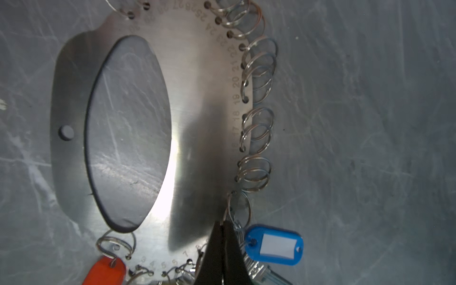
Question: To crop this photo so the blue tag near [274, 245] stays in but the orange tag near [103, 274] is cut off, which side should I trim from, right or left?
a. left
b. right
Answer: a

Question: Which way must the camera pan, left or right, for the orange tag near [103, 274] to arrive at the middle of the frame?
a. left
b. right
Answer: a

